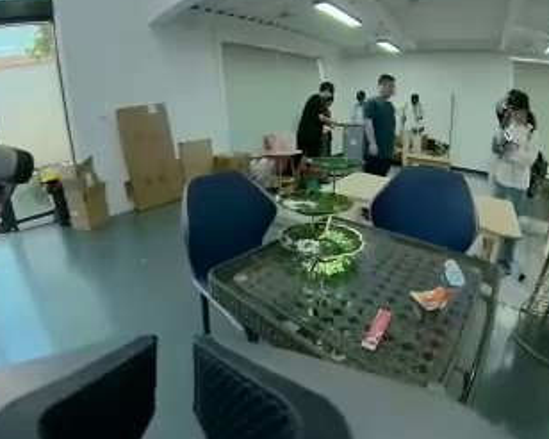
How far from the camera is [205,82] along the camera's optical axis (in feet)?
12.350

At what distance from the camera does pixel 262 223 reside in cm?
122.6

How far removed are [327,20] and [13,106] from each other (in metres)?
5.192

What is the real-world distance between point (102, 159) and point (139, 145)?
0.499 m

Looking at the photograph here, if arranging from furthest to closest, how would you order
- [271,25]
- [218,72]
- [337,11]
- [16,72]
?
[271,25], [218,72], [337,11], [16,72]

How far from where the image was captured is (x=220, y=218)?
1.059 metres

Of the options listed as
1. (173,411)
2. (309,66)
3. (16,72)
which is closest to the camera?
(173,411)

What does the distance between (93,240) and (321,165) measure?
2384 millimetres

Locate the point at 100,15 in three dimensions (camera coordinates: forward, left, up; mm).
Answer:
(2224, 1838, 2480)

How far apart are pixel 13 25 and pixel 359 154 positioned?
5412mm

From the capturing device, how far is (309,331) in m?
0.553

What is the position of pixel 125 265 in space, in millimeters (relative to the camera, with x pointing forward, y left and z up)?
(1893, 1155, -382)

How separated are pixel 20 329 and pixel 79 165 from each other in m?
1.700

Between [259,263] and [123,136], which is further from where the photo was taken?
[123,136]

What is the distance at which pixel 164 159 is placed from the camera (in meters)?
3.180

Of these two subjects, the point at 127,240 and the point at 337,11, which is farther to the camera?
the point at 337,11

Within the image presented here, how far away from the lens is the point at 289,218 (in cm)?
336.0

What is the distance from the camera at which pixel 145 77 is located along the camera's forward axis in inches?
115.18

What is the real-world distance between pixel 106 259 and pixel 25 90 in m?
2.313

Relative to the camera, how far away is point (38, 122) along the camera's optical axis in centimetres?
219.3

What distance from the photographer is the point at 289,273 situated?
75.3 cm

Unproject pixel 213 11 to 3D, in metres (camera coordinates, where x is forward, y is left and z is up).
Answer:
(3.478, 0.714, 3.209)

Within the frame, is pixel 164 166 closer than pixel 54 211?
No
